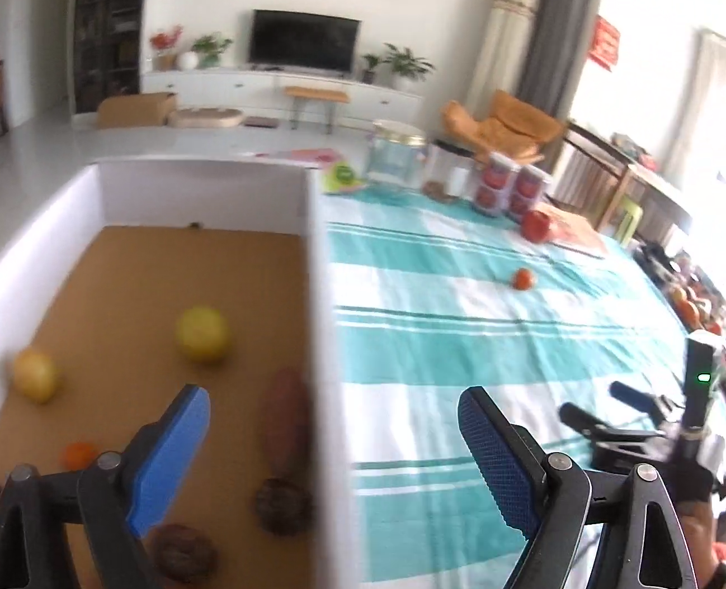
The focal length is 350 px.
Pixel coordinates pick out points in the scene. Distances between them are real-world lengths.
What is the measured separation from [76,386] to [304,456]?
20.3cm

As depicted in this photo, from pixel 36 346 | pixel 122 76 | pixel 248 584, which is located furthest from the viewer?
pixel 122 76

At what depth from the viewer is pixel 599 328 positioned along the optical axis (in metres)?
0.46

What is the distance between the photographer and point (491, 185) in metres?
0.61

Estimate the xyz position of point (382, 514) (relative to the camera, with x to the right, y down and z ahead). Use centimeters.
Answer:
(1.8, 16.2, 21.9)

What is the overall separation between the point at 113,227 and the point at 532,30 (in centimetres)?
313.6

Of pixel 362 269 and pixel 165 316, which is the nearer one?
pixel 165 316

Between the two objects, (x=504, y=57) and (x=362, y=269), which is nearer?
(x=362, y=269)

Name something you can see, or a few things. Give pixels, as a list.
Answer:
- white box [314, 316]

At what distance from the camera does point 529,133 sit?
6.791ft

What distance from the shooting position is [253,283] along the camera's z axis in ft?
1.15

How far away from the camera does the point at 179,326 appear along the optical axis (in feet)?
0.84

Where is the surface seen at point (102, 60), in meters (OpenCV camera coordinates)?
(-2.138, -2.013, 1.774)

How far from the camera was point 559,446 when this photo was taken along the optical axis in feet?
0.95

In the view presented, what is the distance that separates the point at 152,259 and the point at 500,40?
3.00 m

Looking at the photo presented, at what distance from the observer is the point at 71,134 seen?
1857 mm

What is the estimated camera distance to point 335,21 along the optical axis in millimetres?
2097

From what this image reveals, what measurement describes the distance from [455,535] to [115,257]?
17.51 inches
